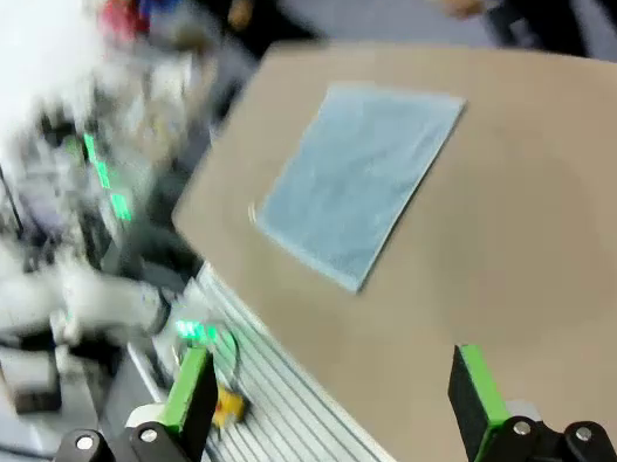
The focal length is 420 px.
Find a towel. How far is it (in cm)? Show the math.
Location: (360, 176)
Opposite edges: (301, 261), (401, 90)
Size in pixels = √((401 − 301)² + (261 − 90)²) = 198 px
Actual size ≈ 34.7 cm
Depth = focal length × actual size ÷ size in pixels = 420 × 34.7 ÷ 198 = 73.6 cm
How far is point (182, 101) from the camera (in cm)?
197.9
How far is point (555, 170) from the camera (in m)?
0.469
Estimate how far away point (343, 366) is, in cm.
58.8
